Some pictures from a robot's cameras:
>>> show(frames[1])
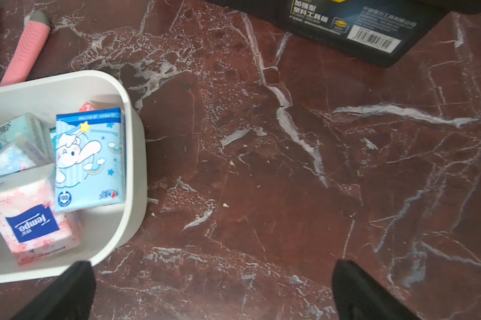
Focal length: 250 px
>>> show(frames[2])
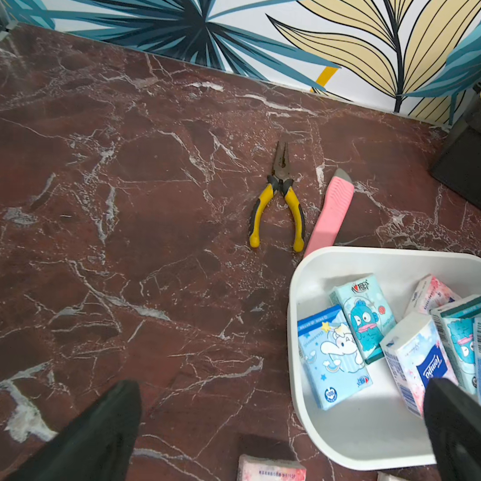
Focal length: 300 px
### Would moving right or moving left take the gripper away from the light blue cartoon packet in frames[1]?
right

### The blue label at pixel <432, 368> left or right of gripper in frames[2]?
right

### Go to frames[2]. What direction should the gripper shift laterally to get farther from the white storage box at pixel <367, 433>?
left

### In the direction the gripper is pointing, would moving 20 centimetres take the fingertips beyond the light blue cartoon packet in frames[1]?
yes

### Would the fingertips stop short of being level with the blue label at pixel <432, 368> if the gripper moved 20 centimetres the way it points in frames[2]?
no

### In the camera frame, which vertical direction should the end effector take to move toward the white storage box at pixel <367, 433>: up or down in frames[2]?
down

